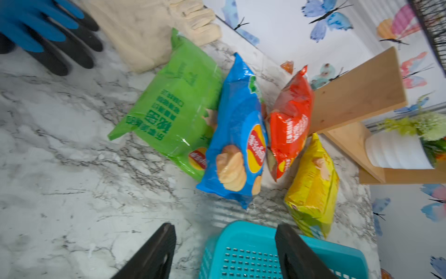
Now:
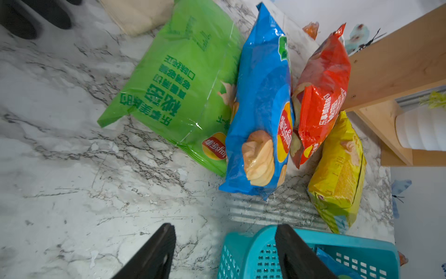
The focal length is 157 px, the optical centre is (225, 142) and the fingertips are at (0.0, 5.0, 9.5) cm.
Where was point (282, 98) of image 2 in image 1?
[251, 121]
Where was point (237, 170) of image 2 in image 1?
[211, 174]
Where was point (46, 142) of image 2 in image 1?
[65, 151]
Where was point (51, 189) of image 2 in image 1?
[63, 189]
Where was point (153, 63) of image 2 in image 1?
[153, 94]
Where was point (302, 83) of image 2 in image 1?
[273, 110]
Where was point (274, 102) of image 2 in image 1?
[243, 124]
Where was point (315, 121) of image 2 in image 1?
[283, 140]
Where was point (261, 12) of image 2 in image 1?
[236, 59]
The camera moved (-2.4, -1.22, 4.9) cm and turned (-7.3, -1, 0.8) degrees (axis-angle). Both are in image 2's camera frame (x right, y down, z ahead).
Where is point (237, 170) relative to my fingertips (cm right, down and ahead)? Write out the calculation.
Same point in image 1: (211, 174)
Lens distortion: small
Without the rotation = (211, 174) rotated by (7.3, 1, -0.8) degrees = (214, 154)
Shift in x = 214 - 237 = -23 px
Pixels from centre = 214 - 225 = -11 px
Depth = (focal length * move right - pixels from centre * move ahead) / shift = (157 * (-2.4) - (-11) * 4.9) / (-23) = (-376.8 - (-53.9)) / (-23) = -322.9 / (-23) = 14.0 cm
Right of the camera: about 1.1 cm
Down from the camera: about 2.3 cm
Offset = (right, down, depth) - fingertips = (1.1, 2.3, 14.0) - (0.0, 5.0, 9.5) = (1.1, -2.7, 4.5) cm
Between the fingers? no
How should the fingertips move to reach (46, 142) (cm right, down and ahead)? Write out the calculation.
Same point in image 1: (65, 151)
Lens distortion: small
Without the rotation = (65, 151) rotated by (7.3, 1, -0.8) degrees = (70, 133)
Shift in x = 70 - 46 = 24 px
Pixels from centre = 70 - 225 = -155 px
Depth = (focal length * move right - pixels from centre * move ahead) / shift = (157 * (-2.4) - (-155) * 4.9) / 24 = (-376.8 - (-759.5)) / 24 = 382.7 / 24 = 15.9 cm
Right of the camera = (x - centre x) * depth / focal length = (46 - 225) * 15.9 / 157 = -18.1 cm
Down from the camera = (y - centre y) * depth / focal length = (142 - 142) * 15.9 / 157 = 0.0 cm
Offset = (right, down, depth) - fingertips = (-18.1, 0.0, 15.9) - (0.0, 5.0, 9.5) = (-18.1, -5.0, 6.4) cm
Between the fingers? no
